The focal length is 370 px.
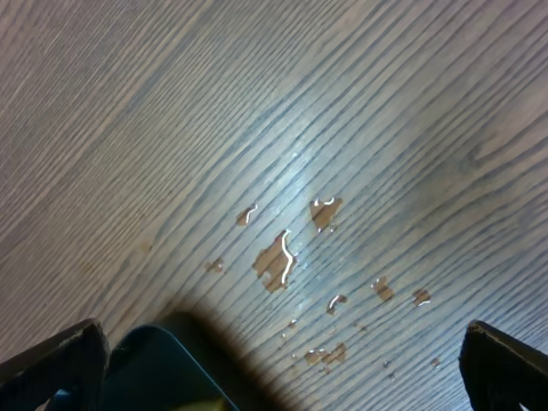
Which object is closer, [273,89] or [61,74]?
[273,89]

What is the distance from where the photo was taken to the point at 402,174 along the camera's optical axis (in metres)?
0.249

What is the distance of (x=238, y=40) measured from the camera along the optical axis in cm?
26.8

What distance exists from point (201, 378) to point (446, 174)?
24.0cm

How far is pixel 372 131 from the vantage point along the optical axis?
25.1 centimetres

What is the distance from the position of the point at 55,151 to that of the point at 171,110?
11.3 cm

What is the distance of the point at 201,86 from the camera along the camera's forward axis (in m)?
0.278

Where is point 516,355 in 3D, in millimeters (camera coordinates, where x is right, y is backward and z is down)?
(49, -73, 30)

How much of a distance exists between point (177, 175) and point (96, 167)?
7.3 cm

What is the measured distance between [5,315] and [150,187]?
196 millimetres

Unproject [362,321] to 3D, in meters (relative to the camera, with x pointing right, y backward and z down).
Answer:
(0.064, -0.265, 0.083)

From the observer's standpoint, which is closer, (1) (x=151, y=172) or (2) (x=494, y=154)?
(2) (x=494, y=154)

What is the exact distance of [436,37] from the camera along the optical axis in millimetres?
237

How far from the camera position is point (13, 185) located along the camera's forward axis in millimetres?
328

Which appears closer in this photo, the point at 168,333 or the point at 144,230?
the point at 168,333

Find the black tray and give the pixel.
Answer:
[166, 365]

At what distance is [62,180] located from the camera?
31.5cm

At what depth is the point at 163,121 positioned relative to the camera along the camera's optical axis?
28.8 cm
